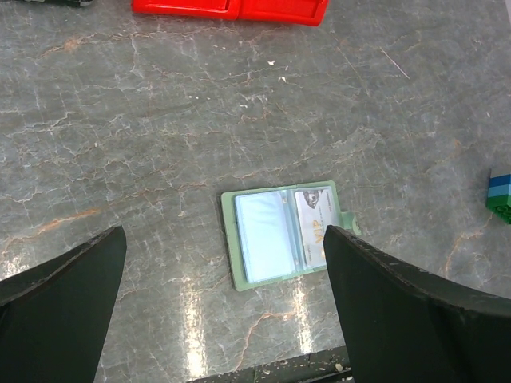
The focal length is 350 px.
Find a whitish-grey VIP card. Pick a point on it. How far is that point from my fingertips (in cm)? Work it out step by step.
Where the fingertips would meet: pixel (224, 235), depth ≈ 14.9 cm
Whitish-grey VIP card: pixel (316, 199), depth ≈ 41.4 cm
Forward = object depth − fingertip depth = 41.4 − 14.9 = 26.5 cm
Right of the fingertips ≈ 10.6 cm
Down from the fingertips ≈ -1.1 cm
Total distance = √(forward² + right² + down²) = √(26.5² + 10.6² + (-1.1)²) = 28.6 cm
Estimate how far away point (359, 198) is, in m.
0.454
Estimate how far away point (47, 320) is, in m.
0.084
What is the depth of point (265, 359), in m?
0.361
